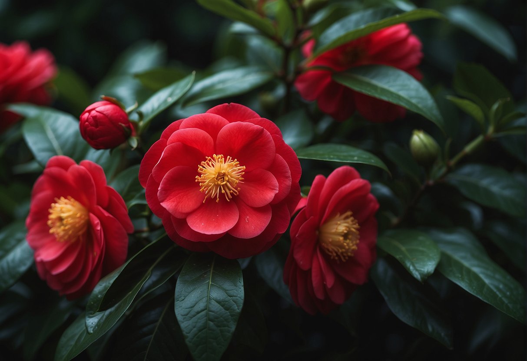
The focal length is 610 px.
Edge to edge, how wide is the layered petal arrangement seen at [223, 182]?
82 mm.
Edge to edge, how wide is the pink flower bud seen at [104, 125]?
27 mm.
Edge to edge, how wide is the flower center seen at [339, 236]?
27 mm.
